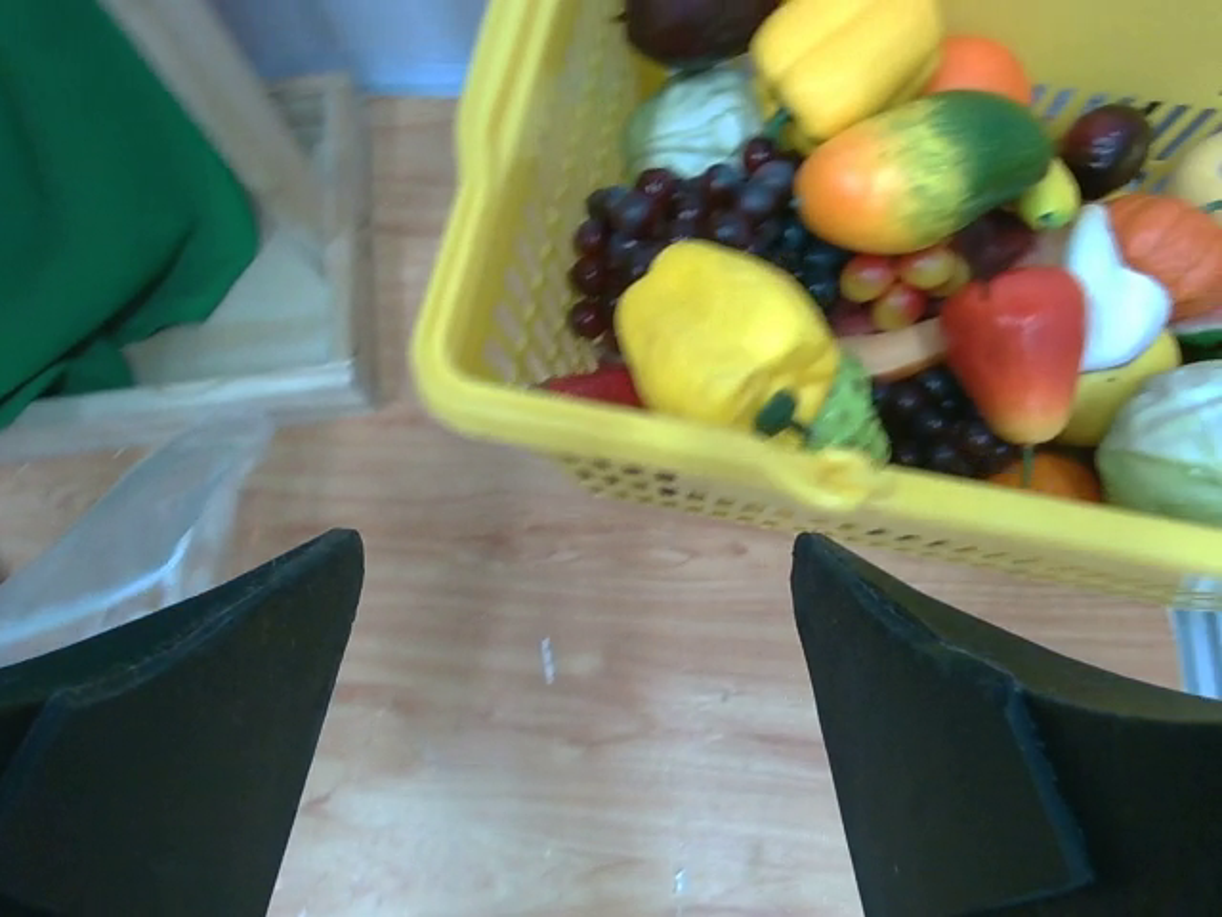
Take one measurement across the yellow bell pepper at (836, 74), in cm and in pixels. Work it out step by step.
Real size ~ 8.3 cm
Edge pixels: (758, 74), (932, 74)
Size in pixels = 932 - 758 = 174 px
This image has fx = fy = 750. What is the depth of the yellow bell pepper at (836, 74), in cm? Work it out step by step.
Distance from the camera = focal length * real size / size in pixels = 750 * 8.3 / 174 = 35.8 cm
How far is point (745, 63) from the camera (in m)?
0.39
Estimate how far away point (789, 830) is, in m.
0.42
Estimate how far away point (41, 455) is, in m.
0.49
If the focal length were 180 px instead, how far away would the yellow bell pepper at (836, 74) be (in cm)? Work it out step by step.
Distance from the camera = focal length * real size / size in pixels = 180 * 8.3 / 174 = 8.6 cm
